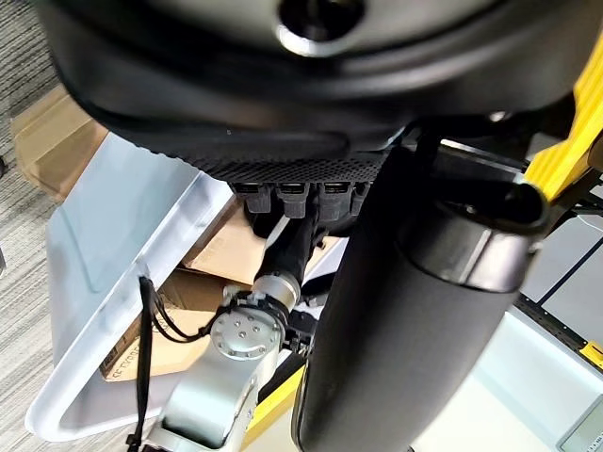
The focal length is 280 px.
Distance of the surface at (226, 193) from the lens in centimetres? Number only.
25.0
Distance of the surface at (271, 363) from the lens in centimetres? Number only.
25.3
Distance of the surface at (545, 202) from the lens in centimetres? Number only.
5.1
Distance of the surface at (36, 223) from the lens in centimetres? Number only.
57.6
